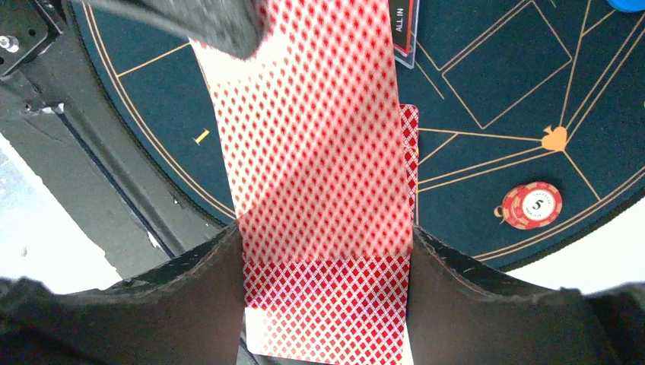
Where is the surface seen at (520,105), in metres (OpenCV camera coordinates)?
(0.166, -0.066, 0.276)

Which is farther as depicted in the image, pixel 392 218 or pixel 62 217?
pixel 62 217

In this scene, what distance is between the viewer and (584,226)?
0.962 ft

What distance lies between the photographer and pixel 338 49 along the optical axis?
0.10 meters

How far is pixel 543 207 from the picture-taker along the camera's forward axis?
0.926 feet

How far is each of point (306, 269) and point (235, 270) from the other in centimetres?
2.5

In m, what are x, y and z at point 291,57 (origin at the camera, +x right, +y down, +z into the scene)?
(-0.010, -0.039, 0.102)

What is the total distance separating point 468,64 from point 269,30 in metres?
0.23

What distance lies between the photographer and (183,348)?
2.91 inches

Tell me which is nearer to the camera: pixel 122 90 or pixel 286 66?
pixel 286 66

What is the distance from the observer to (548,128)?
0.913ft

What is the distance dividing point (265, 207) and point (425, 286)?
59mm

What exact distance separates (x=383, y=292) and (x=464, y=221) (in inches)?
8.27

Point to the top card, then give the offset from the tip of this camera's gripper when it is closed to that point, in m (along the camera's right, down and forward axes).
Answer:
[312, 137], offset (-0.004, -0.033, -0.040)

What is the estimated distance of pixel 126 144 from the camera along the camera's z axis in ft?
0.99

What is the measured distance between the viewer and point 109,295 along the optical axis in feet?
0.20

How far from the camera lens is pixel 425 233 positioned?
0.378 feet

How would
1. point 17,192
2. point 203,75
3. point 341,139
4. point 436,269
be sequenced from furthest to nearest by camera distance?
point 17,192
point 203,75
point 341,139
point 436,269
